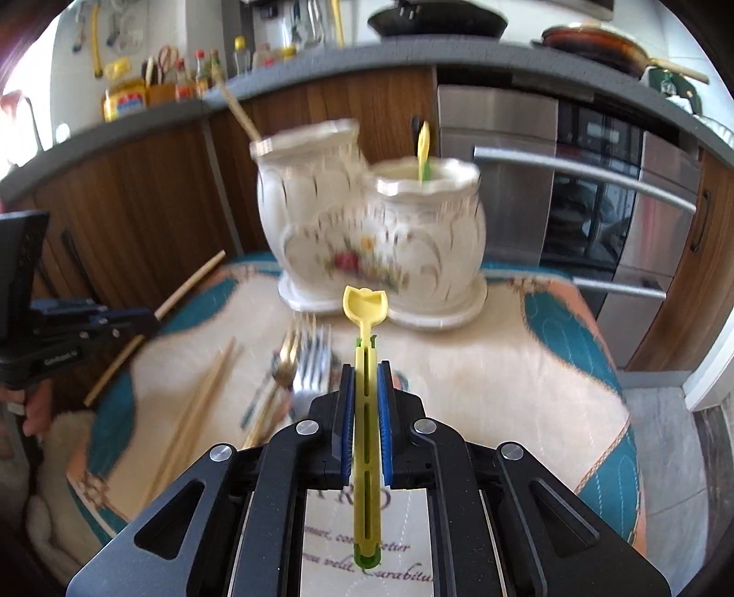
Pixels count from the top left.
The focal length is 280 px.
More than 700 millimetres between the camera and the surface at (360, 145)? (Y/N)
N
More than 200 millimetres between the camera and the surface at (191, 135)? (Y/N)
Y
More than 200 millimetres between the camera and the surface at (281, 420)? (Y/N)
N
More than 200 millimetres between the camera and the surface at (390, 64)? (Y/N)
Y
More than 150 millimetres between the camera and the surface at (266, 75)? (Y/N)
Y
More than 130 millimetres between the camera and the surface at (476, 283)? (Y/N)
Y
